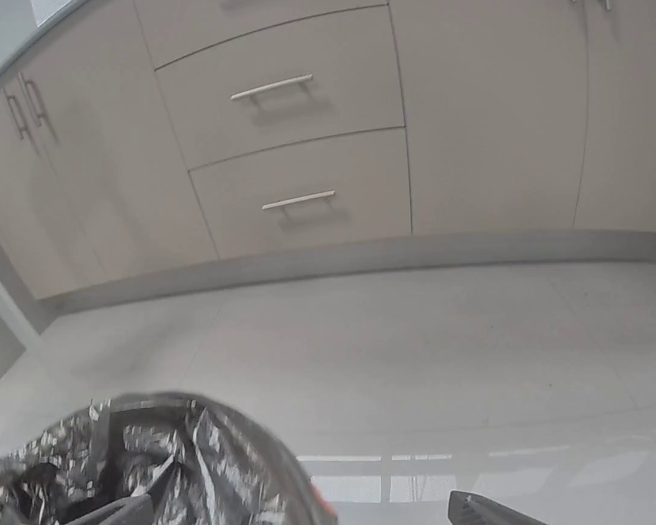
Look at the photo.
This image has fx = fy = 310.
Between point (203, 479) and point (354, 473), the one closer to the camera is point (203, 479).
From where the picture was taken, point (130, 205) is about 27.1in away.
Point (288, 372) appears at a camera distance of 20.8in.
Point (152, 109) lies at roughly 23.1in from the camera.
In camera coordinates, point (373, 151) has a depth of 24.2in.
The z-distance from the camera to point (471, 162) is 23.8in.
